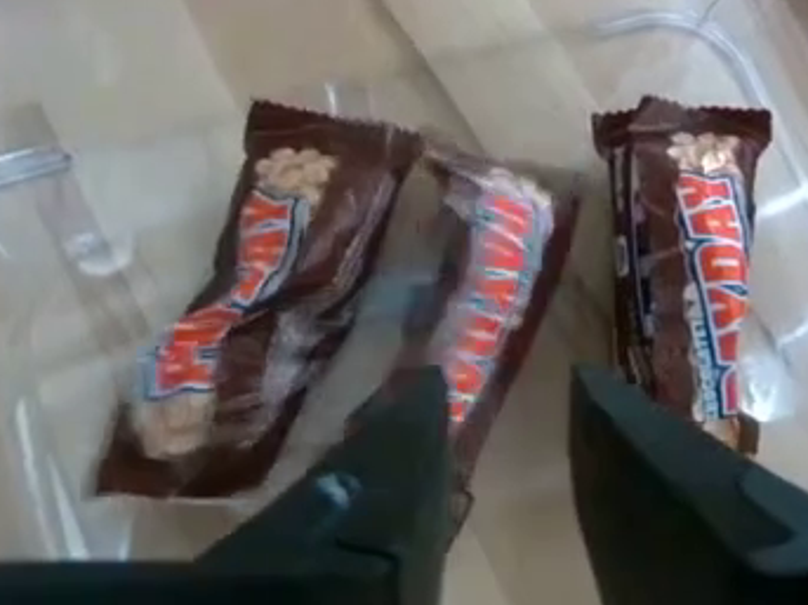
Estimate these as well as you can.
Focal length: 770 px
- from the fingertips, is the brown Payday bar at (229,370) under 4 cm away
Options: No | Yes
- No
